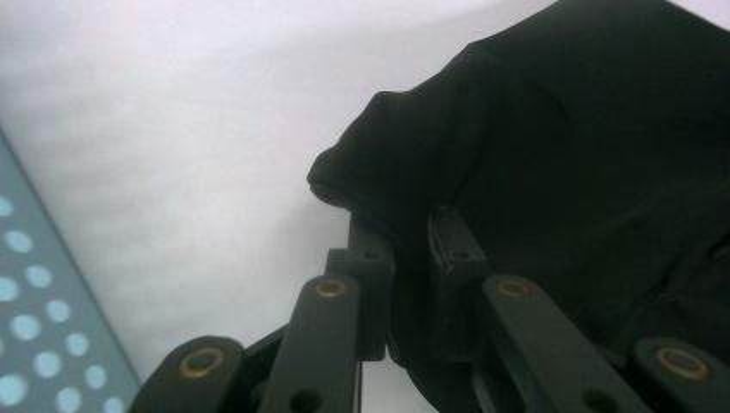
(1) Farther one, the spot at pixel x=517, y=178 or the spot at pixel x=346, y=176?
Solution: the spot at pixel x=517, y=178
(2) Can you tell how far the spot at pixel x=398, y=331 is from the camera (centimetres)?
Solution: about 10.0 centimeters
(3) Am I right that the spot at pixel x=562, y=377 is closer to the camera than the spot at pixel x=446, y=109, or not?
Solution: yes
